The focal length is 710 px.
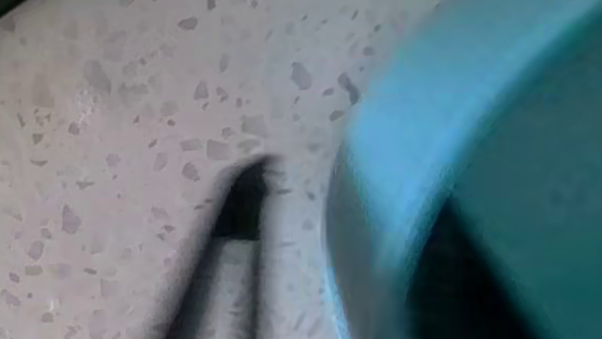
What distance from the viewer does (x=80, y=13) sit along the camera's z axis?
0.115 meters

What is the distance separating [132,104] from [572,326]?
10.8 cm

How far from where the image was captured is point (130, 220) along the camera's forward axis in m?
0.129

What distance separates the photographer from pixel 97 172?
4.88 inches

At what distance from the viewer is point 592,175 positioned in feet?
0.507

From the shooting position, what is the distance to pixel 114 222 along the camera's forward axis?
0.419ft

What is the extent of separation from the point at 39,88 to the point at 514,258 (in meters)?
0.104

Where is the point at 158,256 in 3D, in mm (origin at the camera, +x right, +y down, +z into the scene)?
(-27, 17, 133)

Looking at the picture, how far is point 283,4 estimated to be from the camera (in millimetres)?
123

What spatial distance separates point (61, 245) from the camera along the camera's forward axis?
127 millimetres

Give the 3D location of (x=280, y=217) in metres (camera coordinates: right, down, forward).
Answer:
(-0.004, 0.009, 0.138)

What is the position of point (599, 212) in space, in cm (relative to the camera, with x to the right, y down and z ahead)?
(6.5, 1.0, 15.7)

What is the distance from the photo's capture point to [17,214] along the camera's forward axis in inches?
4.83

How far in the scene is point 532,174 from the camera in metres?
0.153
